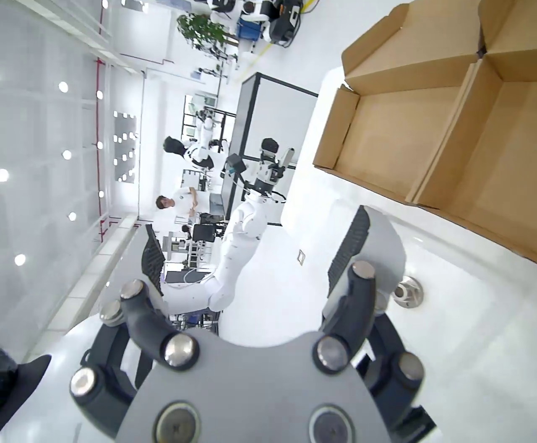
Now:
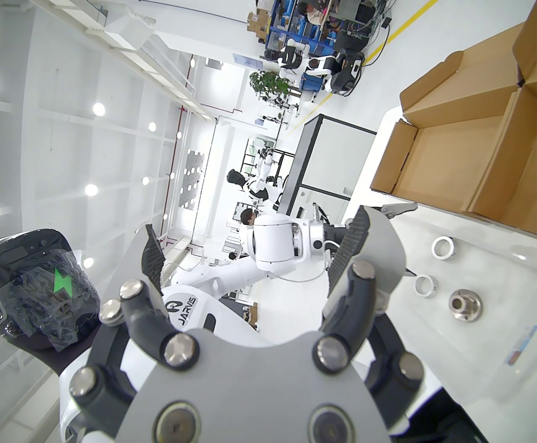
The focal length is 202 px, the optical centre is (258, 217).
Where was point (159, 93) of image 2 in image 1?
[65, 43]
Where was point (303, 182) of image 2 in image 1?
[246, 153]
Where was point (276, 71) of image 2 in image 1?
[207, 14]
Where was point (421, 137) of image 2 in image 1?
[363, 107]
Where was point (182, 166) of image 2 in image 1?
[111, 133]
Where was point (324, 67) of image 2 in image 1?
[261, 12]
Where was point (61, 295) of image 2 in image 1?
out of view
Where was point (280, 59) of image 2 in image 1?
[210, 1]
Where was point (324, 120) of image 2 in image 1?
[262, 79]
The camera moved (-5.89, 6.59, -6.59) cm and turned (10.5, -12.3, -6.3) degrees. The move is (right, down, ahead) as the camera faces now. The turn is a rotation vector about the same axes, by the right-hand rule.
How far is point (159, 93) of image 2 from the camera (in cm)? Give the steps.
Match in image 1: (65, 43)
Lens distortion: too large to triangulate
Depth ≈ 470.6 cm
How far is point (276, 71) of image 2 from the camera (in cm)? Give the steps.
Match in image 1: (207, 14)
Lens distortion: too large to triangulate
Depth ≈ 401.3 cm
